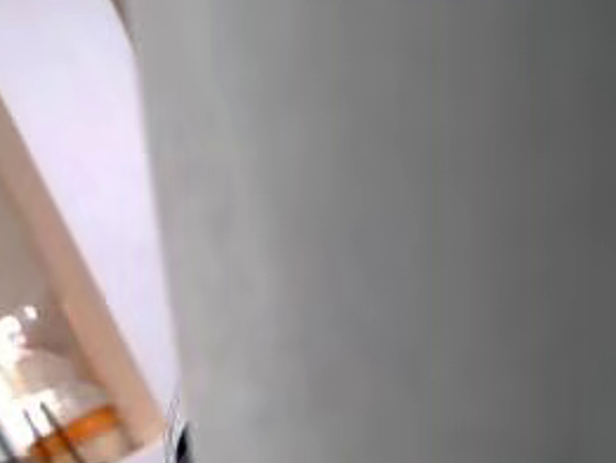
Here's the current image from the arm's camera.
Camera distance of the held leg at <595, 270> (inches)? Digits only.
1.8

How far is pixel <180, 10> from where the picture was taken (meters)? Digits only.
0.052

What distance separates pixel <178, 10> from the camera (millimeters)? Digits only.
52

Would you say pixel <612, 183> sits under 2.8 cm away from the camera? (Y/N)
N

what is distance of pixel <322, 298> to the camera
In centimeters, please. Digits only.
5.1

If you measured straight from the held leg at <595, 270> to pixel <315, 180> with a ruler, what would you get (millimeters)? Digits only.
15

